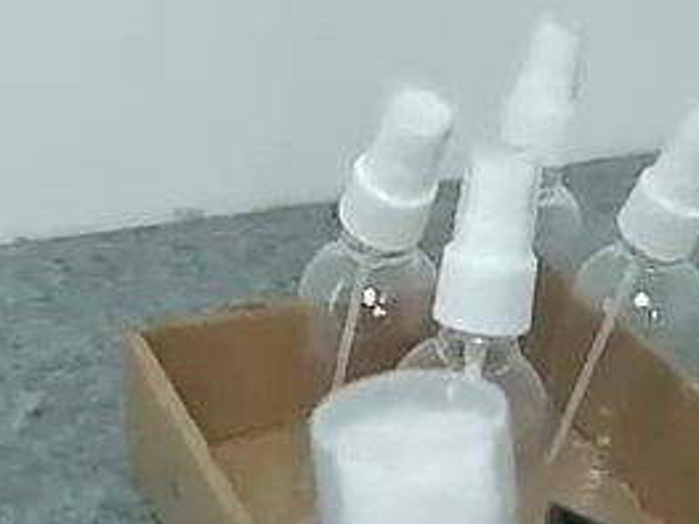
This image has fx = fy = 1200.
the depth at point (110, 43)? Tell me briefly.
=> 0.589 m or so.
Along the viewing direction, how far away is point (330, 107)? Tell me briefly.
=> Approximately 0.651 m.
How far is point (288, 99) from me, looking through this camera? Answer in a sentence.
=> That's 0.639 m.
depth from camera for point (142, 208)
Answer in a sentence.
=> It's about 0.637 m away.
i need the depth for point (253, 89)
Tell me briefly.
=> 0.629 m, roughly.
